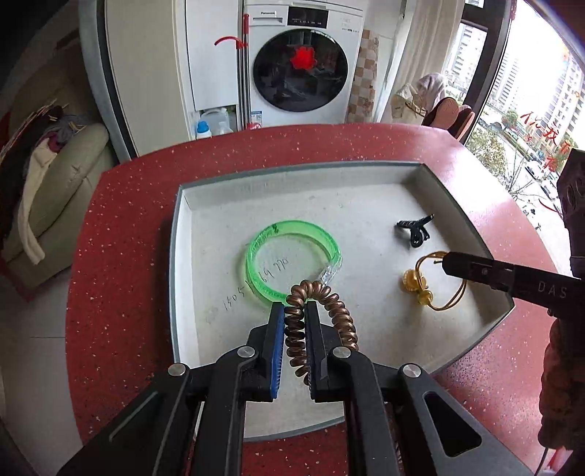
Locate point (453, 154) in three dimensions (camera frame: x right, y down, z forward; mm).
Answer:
(327, -198, 352)

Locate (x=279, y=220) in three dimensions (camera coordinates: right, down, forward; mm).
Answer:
(-15, -28, 211)

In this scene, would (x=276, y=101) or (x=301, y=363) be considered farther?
(x=276, y=101)

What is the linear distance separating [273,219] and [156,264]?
12.0 cm

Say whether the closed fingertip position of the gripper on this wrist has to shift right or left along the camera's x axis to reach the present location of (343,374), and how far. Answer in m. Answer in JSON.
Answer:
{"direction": "right", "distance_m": 0.018}

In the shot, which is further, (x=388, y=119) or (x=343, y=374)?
(x=388, y=119)

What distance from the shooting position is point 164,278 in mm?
177

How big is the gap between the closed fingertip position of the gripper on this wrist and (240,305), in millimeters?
54

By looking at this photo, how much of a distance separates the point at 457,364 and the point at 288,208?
22.4 centimetres

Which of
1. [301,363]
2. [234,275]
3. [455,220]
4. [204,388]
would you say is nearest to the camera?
[204,388]

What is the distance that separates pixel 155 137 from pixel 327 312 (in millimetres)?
952

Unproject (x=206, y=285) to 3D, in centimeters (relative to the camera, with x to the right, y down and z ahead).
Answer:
(-7.1, 2.8, 17.1)

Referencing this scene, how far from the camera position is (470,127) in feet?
2.58

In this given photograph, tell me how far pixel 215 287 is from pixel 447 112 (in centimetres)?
99.8

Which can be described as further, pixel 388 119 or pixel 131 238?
pixel 388 119

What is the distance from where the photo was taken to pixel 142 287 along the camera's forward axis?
0.554 ft

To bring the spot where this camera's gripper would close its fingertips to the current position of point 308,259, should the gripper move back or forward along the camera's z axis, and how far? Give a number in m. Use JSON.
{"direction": "forward", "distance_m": 0.059}

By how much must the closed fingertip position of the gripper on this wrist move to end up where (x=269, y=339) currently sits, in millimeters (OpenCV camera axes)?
(-10, 3, -40)

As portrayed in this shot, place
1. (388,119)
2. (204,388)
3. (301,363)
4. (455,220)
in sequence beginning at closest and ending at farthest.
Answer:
(204,388), (301,363), (455,220), (388,119)

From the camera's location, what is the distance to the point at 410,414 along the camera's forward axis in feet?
0.16

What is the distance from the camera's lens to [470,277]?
13.1 cm

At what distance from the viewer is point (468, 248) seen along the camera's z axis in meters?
0.20

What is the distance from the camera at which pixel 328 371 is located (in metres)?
0.07

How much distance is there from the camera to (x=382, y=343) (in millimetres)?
154

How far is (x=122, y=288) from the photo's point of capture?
0.544 feet

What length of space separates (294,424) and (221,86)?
1250 mm

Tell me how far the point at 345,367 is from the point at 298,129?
349 mm
